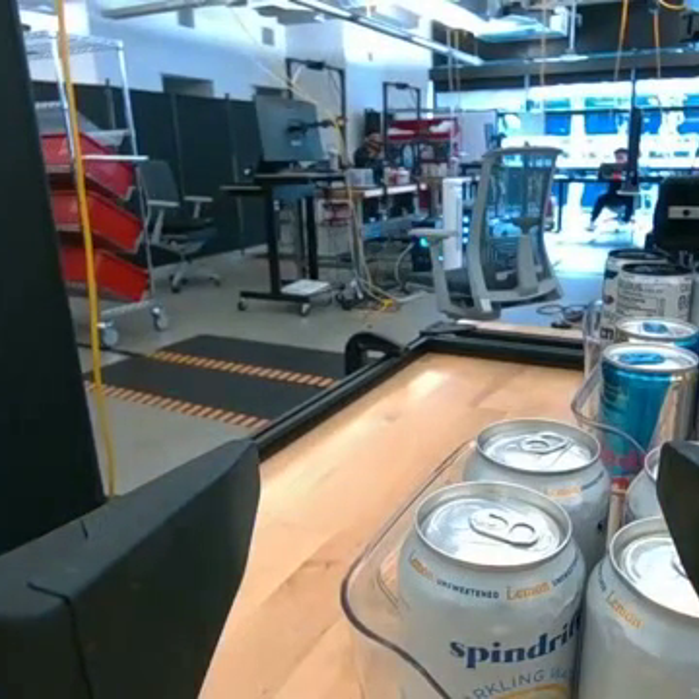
Quick one: fingertip distance to the silver-topped soda can seen at (x=538, y=455), in inches?
6.3
I need to know whether the blue soda can seen at (x=647, y=399) is less than 7.9 inches from the hand's fingertips.
No
